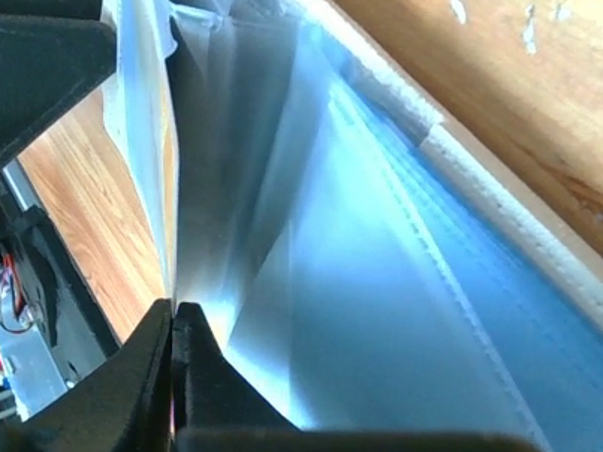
The point at 377,153 sits 10.0 centimetres from the camera.
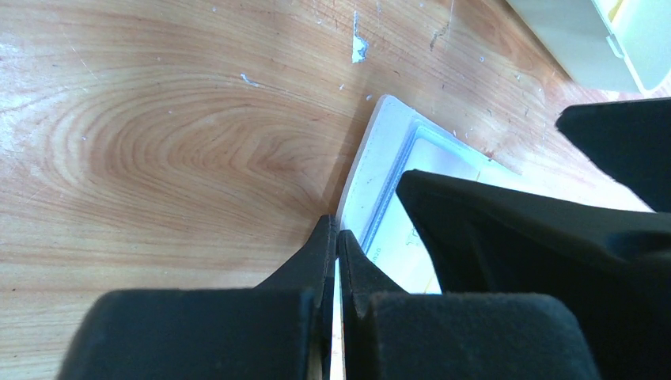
The point at 131,46 sits 9.5 centimetres from the camera.
